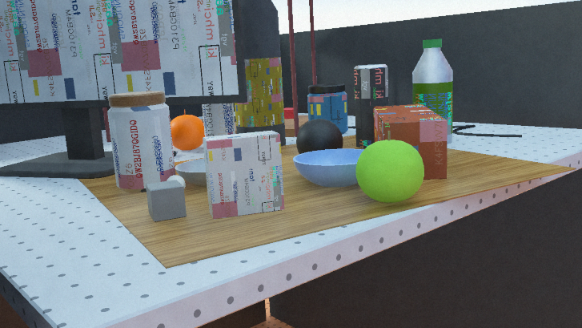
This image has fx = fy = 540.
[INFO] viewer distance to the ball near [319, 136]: 74.3cm
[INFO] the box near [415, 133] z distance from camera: 65.2cm
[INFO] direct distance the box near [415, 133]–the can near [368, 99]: 21.0cm
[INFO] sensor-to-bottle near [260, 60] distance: 91.8cm
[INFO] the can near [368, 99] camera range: 85.0cm
